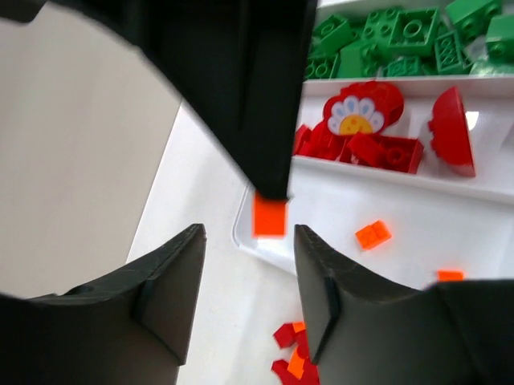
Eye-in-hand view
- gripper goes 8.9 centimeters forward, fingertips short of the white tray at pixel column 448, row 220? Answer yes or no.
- no
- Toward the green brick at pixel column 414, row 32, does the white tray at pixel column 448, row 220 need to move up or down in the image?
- up
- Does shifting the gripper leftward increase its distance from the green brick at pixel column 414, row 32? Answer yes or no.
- yes
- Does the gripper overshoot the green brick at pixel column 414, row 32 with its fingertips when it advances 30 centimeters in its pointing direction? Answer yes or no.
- yes
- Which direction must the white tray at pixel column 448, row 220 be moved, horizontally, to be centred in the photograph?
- left
